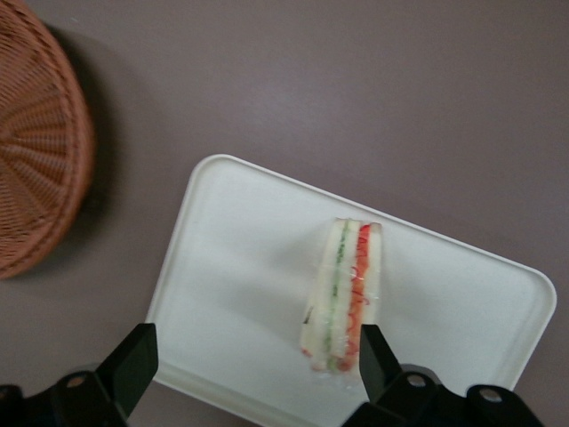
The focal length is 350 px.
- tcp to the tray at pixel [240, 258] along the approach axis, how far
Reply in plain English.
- Estimated 20.3 cm.
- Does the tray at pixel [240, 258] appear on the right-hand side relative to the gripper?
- no
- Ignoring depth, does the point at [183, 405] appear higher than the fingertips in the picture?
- No.
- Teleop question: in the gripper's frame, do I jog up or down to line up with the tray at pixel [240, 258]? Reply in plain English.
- Move the gripper down.
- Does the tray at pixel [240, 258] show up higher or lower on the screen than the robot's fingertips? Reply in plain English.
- In the image, the tray at pixel [240, 258] appears higher than the robot's fingertips.
